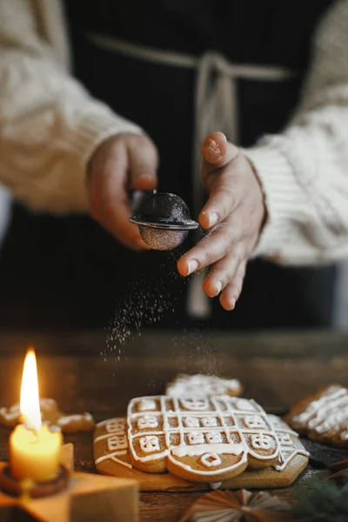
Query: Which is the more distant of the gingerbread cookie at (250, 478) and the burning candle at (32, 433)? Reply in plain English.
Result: Between the gingerbread cookie at (250, 478) and the burning candle at (32, 433), the greater distance from the camera belongs to the gingerbread cookie.
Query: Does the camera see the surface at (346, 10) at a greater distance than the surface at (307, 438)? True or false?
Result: True.
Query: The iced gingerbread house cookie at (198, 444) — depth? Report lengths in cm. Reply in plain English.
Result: The iced gingerbread house cookie at (198, 444) sits 61.7 centimetres from the camera.
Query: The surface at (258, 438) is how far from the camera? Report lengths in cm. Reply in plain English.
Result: The distance from the camera to the surface at (258, 438) comes out to 62.7 centimetres.
